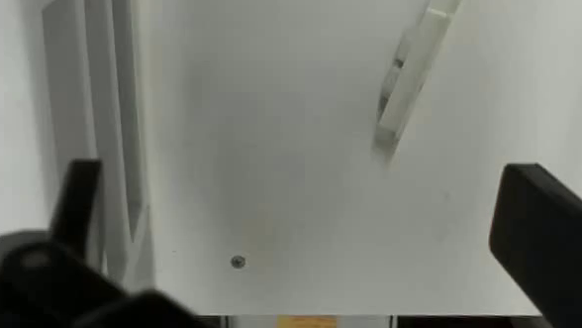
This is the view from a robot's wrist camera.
depth reading for pixel (x=291, y=311) (cm) = 44
est. distance pixel (x=57, y=90) to pixel (x=291, y=311) (cm) = 25
distance to pixel (x=168, y=255) minus distance to pixel (x=57, y=90) (cm) = 18
depth to pixel (x=134, y=48) (cm) = 36
